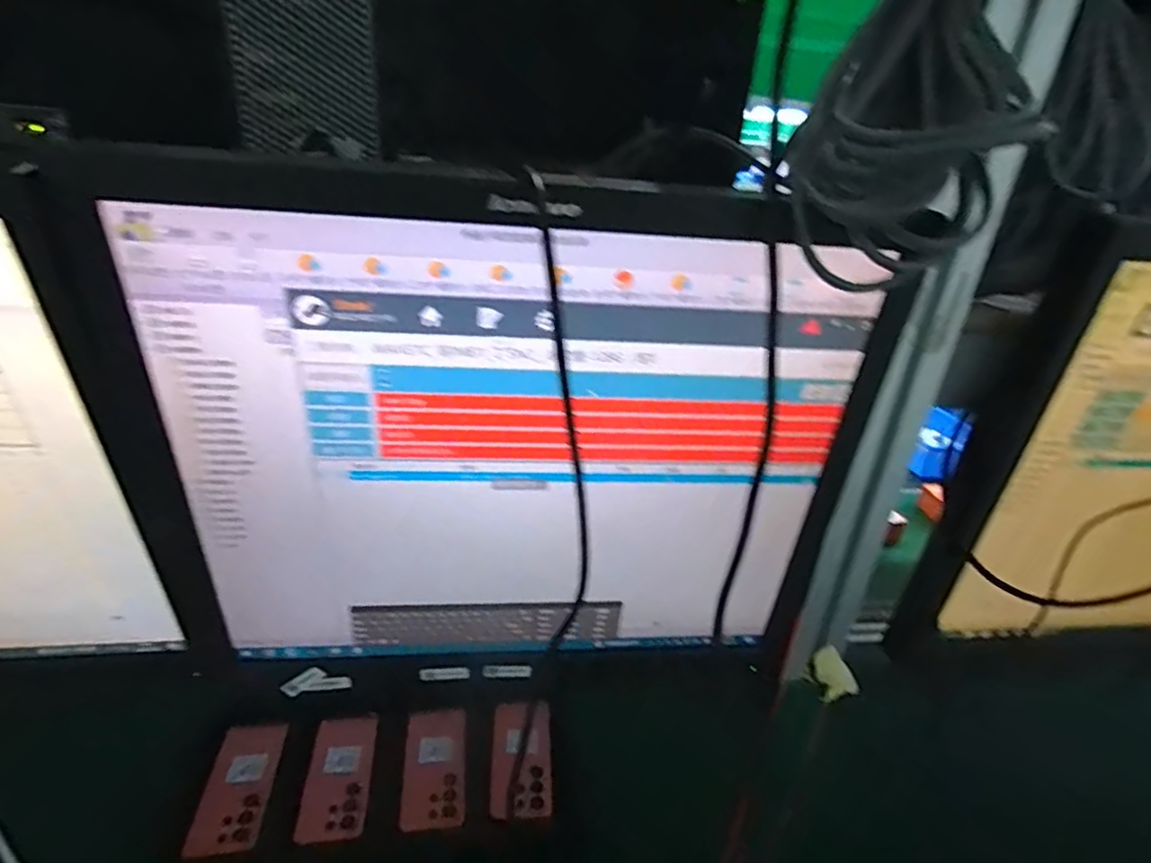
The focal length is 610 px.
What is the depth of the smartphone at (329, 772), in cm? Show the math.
Edges: (347, 718), (326, 842)
Real size across the view ≈ 15.7 cm
Size in pixels = √((347 − 326)² + (842 − 718)²) = 126 px
Distance = focal length × real size / size in pixels = 610 × 15.7 / 126 = 76.0 cm
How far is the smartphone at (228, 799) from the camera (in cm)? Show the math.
Edges: (263, 725), (214, 856)
Real size across the view ≈ 17.3 cm
Size in pixels = √((263 − 214)² + (856 − 725)²) = 140 px
Distance = focal length × real size / size in pixels = 610 × 17.3 / 140 = 75.4 cm
